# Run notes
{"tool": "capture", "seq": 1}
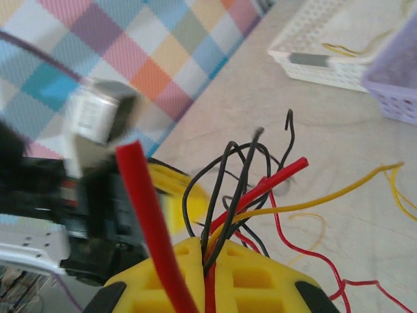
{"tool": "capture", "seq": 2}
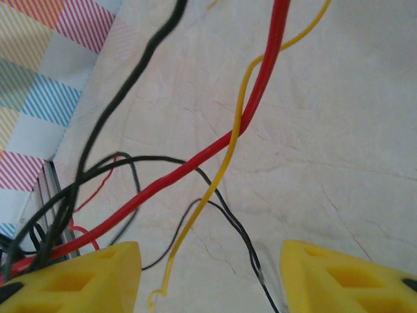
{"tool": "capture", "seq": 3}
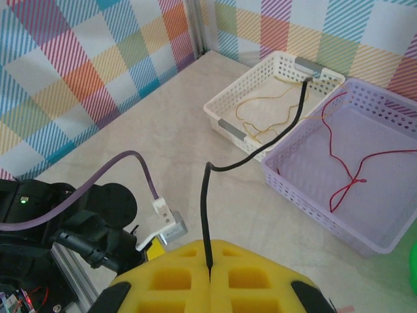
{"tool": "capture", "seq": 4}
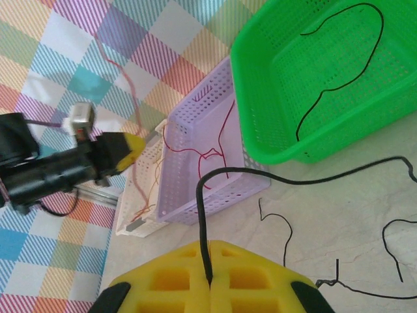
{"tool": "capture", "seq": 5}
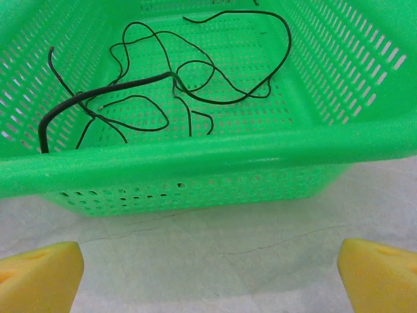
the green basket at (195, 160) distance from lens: 82 mm
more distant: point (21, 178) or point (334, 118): point (334, 118)
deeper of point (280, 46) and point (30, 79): point (280, 46)
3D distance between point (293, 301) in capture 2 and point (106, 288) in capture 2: 58 mm
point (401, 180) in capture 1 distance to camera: 309 mm
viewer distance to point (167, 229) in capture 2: 222 mm
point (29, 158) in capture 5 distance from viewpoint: 86 mm
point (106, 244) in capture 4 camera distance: 979 mm
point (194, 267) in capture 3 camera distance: 71 mm
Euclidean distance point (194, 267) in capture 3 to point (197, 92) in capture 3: 748 mm
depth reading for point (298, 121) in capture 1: 460 mm
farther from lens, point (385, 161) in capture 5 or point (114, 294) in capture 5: point (385, 161) in capture 5
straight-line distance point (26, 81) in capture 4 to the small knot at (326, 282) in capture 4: 773 mm
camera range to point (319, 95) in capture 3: 685 mm
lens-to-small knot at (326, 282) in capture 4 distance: 319 mm
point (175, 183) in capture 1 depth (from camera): 208 mm
